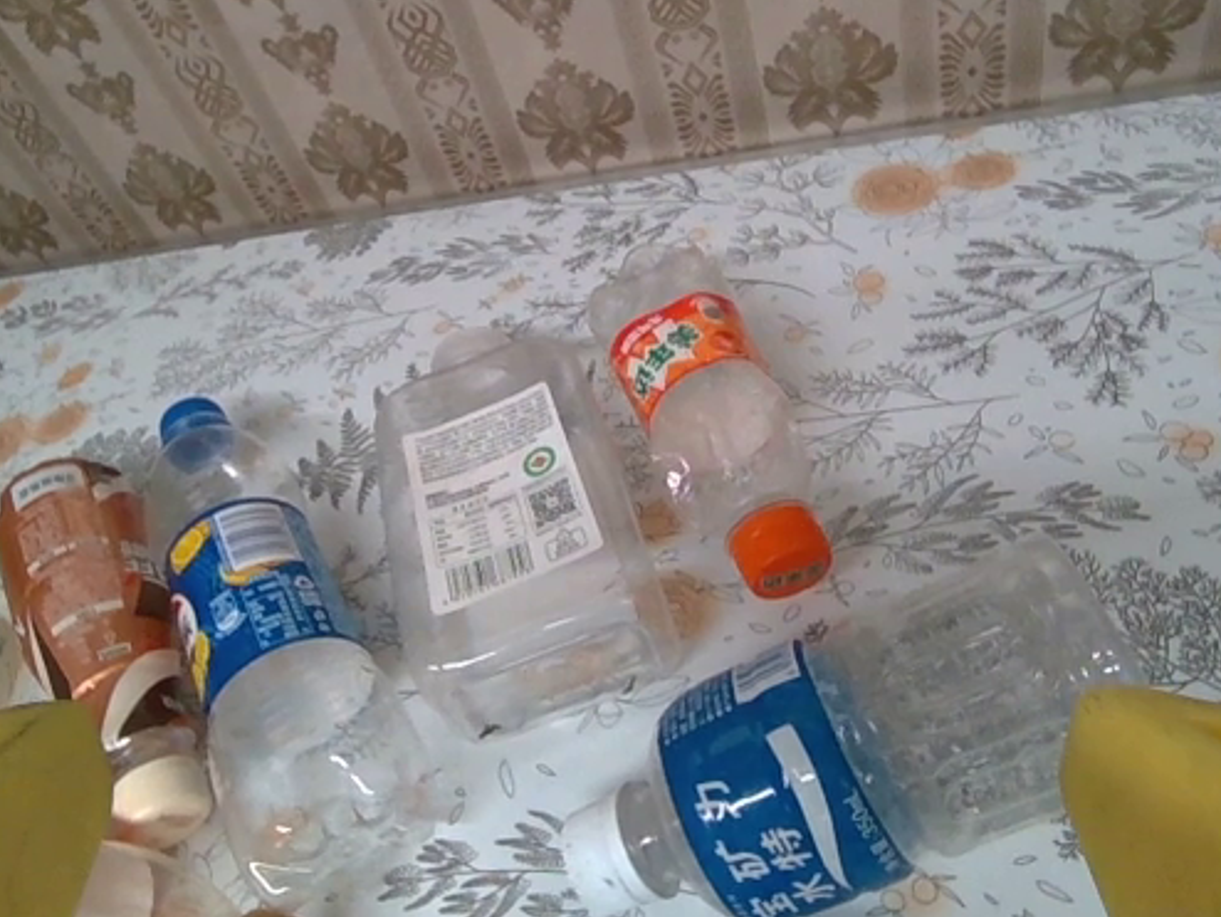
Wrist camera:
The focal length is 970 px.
Would you mind estimating how wide the blue-capped bottle seen at 315,750 is?
5.5 cm

Can you estimate how wide the white label seen at 502,507 actually is?
5.9 cm

Let me know the depth of the blue-labelled bottle seen at 853,779.
23.5 cm

